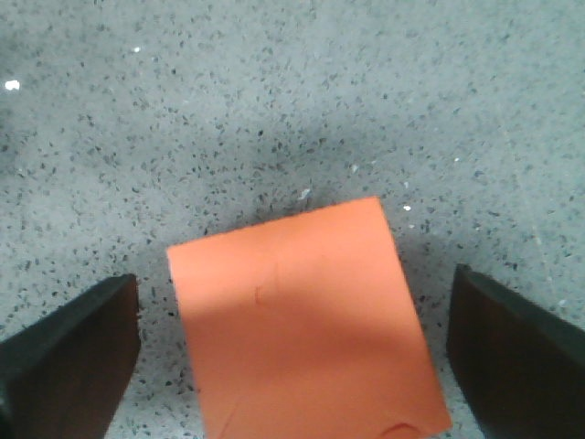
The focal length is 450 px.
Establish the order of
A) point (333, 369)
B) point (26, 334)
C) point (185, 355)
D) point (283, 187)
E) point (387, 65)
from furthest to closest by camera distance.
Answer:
point (387, 65) > point (283, 187) > point (185, 355) > point (333, 369) > point (26, 334)

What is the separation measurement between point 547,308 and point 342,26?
0.491 feet

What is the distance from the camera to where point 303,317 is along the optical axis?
0.114m

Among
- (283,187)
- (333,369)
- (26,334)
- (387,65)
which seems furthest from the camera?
(387,65)

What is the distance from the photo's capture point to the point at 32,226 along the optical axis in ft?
0.562

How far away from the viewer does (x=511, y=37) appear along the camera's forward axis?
216 millimetres

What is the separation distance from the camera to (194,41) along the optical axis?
0.653 feet

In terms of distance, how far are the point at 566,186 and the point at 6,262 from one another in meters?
0.229

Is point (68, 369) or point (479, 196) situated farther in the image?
point (479, 196)

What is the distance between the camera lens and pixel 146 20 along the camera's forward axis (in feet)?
0.655

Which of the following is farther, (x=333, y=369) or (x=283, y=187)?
(x=283, y=187)

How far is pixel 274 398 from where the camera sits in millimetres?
108

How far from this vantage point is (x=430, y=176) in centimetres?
19.3

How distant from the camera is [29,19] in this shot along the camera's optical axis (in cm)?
19.4

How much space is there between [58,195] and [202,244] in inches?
3.55

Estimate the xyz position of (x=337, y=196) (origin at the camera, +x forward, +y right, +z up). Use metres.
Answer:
(0.186, 0.019, 0.001)

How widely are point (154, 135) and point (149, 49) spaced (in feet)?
0.132

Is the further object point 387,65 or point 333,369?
point 387,65

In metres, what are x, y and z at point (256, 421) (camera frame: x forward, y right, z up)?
(0.107, -0.009, -0.052)

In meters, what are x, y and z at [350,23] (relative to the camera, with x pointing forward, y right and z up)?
(0.210, 0.027, 0.082)

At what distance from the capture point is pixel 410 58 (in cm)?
20.8

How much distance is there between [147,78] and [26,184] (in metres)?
0.064

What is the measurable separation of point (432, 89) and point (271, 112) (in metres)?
0.074
